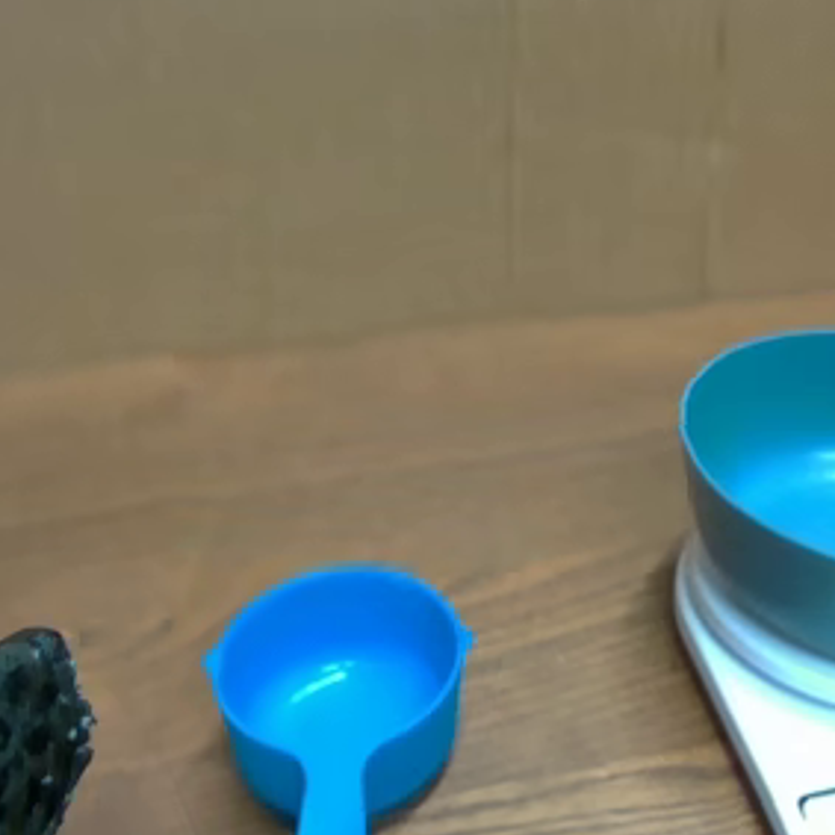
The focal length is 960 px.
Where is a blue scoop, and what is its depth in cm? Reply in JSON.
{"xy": [334, 662], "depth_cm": 38.1}
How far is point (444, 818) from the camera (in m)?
0.334
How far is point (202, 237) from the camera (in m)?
0.608
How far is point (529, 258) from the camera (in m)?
0.673
